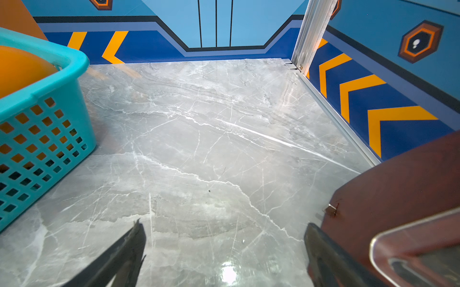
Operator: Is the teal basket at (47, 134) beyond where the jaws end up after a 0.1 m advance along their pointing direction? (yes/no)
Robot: no
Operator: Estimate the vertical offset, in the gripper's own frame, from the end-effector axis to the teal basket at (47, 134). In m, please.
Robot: up 0.026
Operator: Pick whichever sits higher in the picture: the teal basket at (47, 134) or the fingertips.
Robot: the teal basket at (47, 134)
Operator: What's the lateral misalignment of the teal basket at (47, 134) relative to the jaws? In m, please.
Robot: left 0.165
